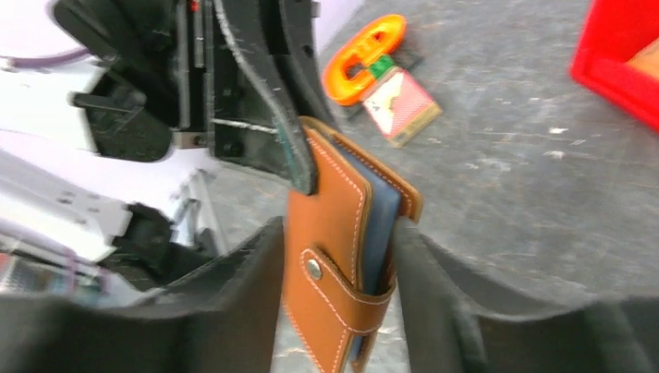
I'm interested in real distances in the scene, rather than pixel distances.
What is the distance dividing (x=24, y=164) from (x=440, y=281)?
0.481 m

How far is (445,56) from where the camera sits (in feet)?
1.582

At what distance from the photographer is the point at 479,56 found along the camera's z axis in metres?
0.440

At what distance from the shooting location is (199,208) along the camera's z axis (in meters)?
0.723

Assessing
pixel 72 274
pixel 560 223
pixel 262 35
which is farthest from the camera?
pixel 72 274

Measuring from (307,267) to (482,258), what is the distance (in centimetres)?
19.0

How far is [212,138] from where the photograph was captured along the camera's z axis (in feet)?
0.714

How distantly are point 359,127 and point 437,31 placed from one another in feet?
0.542

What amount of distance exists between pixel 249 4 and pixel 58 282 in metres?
0.800

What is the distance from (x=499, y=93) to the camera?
393 millimetres

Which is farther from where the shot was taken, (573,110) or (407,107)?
(407,107)

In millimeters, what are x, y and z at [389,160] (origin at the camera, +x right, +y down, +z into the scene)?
(69, -30, 451)

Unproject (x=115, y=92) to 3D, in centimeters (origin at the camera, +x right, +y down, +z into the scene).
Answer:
(-15.2, -6.7, 28.7)

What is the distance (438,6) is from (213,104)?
44.8cm

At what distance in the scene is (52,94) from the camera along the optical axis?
299mm

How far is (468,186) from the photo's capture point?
36.2cm

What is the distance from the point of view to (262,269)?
12.0 cm

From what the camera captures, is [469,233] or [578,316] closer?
[578,316]

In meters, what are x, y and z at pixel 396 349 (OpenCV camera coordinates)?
(0.055, 0.134, 0.328)

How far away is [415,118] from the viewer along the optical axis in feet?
1.422

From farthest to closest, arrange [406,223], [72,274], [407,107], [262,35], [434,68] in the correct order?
[72,274]
[434,68]
[407,107]
[262,35]
[406,223]

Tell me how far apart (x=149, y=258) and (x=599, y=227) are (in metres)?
0.456

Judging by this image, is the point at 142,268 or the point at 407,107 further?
the point at 142,268
